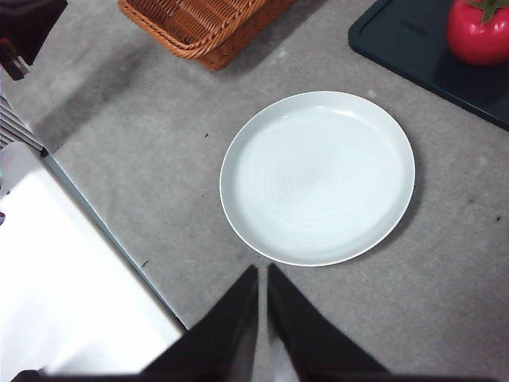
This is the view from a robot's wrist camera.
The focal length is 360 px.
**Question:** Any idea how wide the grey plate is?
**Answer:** approximately 18.5cm

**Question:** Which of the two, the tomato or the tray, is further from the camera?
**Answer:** the tray

